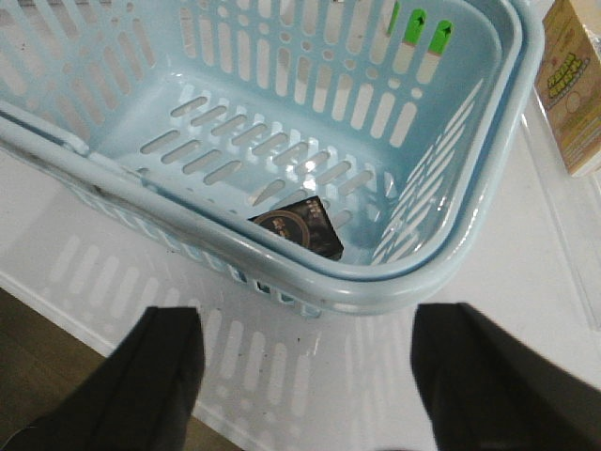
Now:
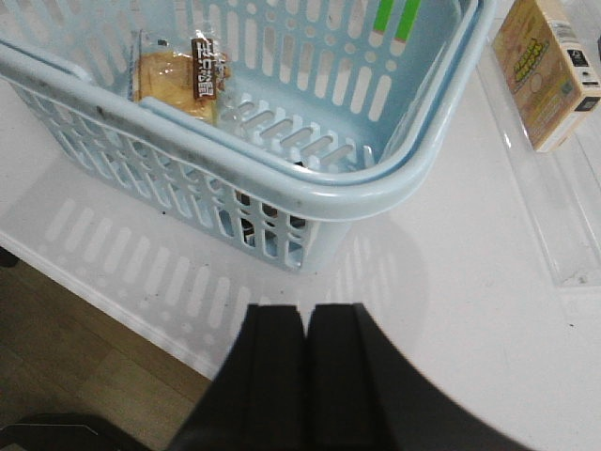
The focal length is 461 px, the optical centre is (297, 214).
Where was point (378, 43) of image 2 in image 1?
[403, 70]
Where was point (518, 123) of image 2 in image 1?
[551, 142]
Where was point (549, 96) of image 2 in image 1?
[588, 119]
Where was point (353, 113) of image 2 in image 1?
[373, 137]
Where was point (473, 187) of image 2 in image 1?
[503, 216]
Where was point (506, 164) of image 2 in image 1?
[538, 190]
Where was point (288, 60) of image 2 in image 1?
[304, 81]
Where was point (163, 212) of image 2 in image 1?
[172, 251]
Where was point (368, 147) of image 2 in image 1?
[389, 175]
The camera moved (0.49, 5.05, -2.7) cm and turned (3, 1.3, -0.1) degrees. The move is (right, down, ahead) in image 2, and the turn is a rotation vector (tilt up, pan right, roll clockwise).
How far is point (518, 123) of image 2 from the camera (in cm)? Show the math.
Match in image 1: (551, 142)
Lens distortion: small
With the camera's turn undone = (551, 142) rotated by (-3, -1.3, 0.1) degrees = (536, 168)
Disparity in y = 168 − 123 = 45 px
Pixels from centre = 168 − 214 = -46 px
Depth = (focal length × move down − pixels from centre × move ahead) ÷ disparity = (461 × 5.05 − (-46) × (-2.7)) ÷ 45 = (2328.05 − 124.2) ÷ 45 = 2203.85 ÷ 45 = 49.0 cm
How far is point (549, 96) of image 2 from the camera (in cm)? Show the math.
Match in image 1: (588, 119)
Lens distortion: small
With the camera's turn undone = (588, 119) rotated by (-3, -1.3, 0.1) degrees = (571, 146)
Disparity in y = 146 − 96 = 50 px
Pixels from centre = 146 − 214 = -68 px
Depth = (focal length × move down − pixels from centre × move ahead) ÷ disparity = (461 × 5.05 − (-68) × (-2.7)) ÷ 50 = (2328.05 − 183.6) ÷ 50 = 2144.45 ÷ 50 = 42.9 cm
